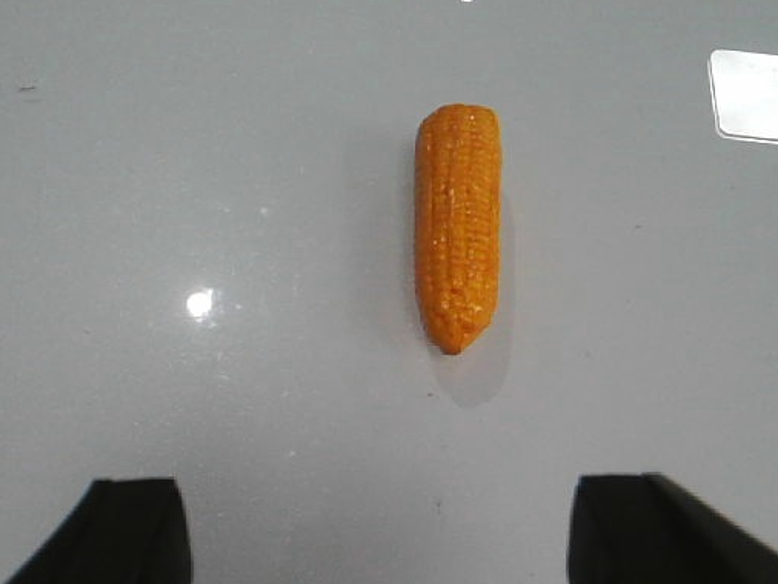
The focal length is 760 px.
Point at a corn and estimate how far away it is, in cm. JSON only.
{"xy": [460, 149], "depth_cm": 36.9}
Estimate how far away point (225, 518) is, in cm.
32.0
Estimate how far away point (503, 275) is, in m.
0.384
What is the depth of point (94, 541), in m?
0.092
